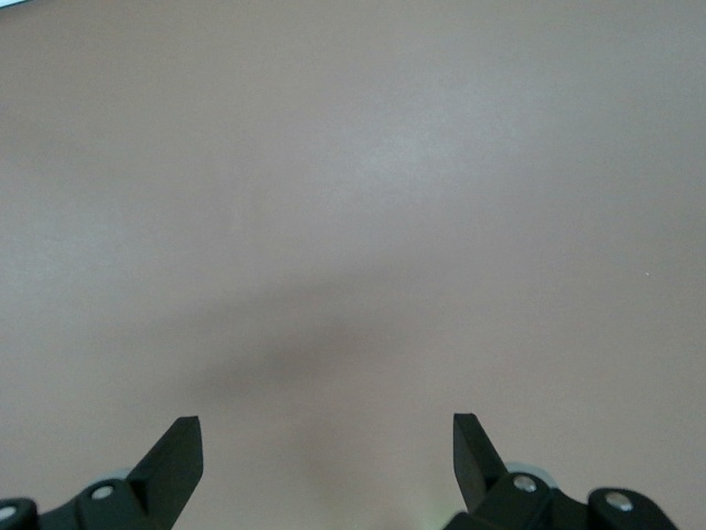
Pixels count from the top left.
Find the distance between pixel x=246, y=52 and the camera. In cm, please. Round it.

roughly 59 cm

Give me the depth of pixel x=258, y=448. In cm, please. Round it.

roughly 68 cm

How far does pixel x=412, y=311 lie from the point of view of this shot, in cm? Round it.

roughly 64 cm

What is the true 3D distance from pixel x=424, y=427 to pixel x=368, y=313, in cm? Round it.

roughly 20 cm

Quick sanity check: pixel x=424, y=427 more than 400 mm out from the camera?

yes

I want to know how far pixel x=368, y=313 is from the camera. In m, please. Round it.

roughly 0.64 m

